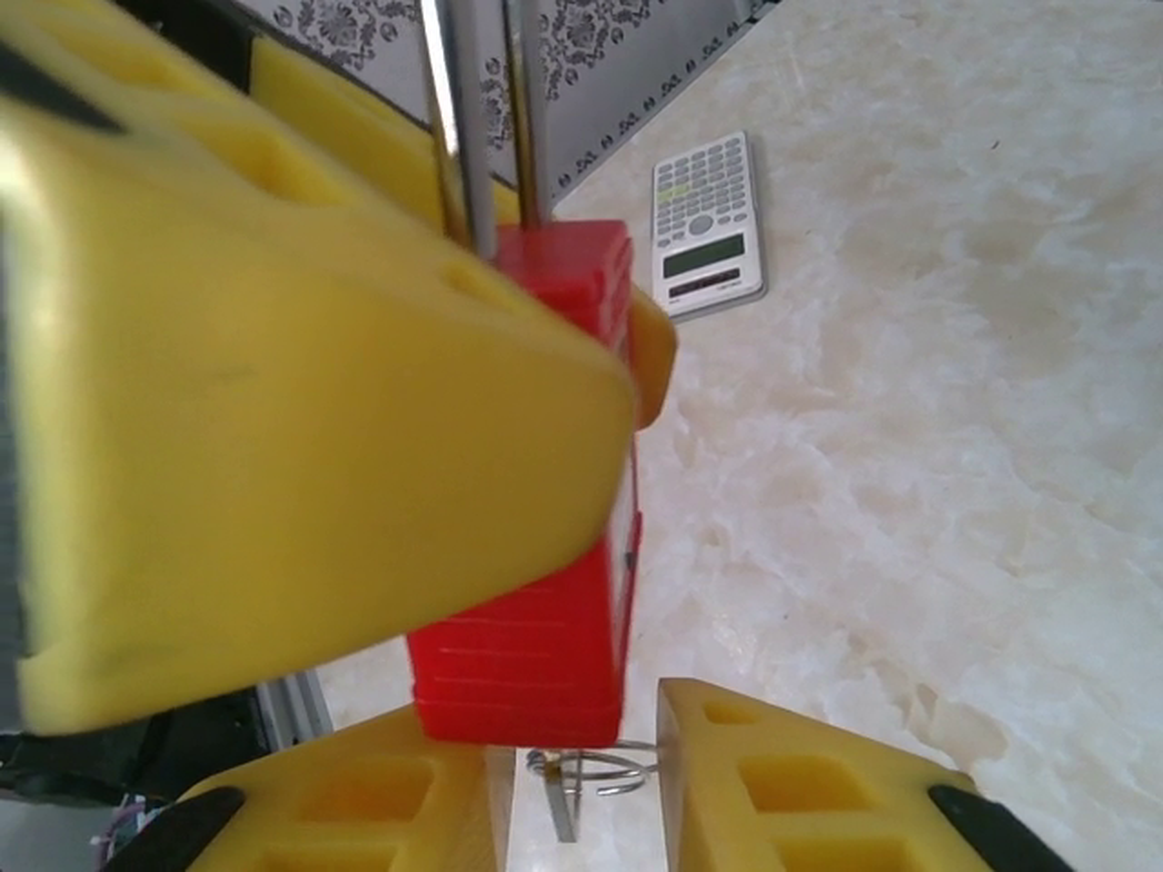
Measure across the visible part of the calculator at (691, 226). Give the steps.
Actual span ≈ 8.1 cm
Edges: (653, 230), (758, 221)
Span in pixels = √((758 - 653)² + (230 - 221)²) = 105 px
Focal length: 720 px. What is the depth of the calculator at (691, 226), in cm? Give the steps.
Depth = focal length · actual span / span in pixels = 720 · 8.1 / 105 = 55.5 cm
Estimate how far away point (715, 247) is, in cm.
50.4
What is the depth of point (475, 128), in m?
0.051
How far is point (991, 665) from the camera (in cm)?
30.6
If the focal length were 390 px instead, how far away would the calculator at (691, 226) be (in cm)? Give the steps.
Depth = focal length · actual span / span in pixels = 390 · 8.1 / 105 = 30.1 cm
